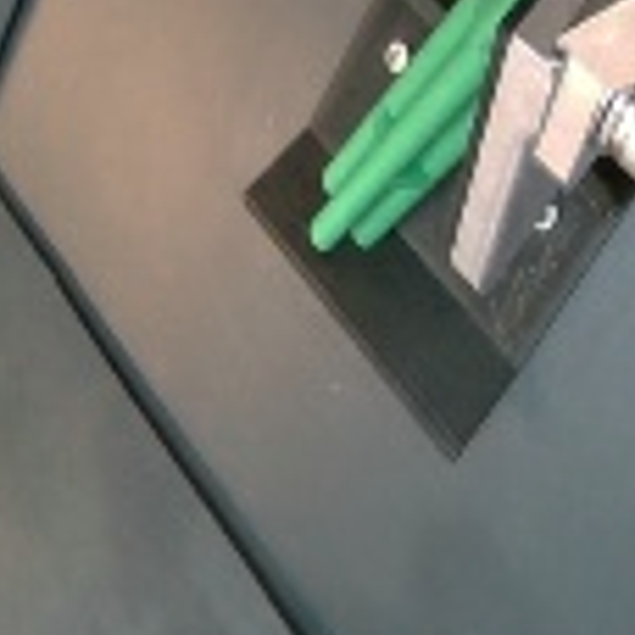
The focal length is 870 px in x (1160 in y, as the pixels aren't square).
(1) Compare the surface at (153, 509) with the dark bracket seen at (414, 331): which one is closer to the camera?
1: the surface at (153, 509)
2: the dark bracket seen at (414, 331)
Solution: 2
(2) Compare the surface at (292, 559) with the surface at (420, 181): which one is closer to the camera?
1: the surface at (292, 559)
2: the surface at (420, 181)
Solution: 2
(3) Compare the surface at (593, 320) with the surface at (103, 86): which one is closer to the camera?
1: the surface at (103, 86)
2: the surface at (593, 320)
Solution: 2
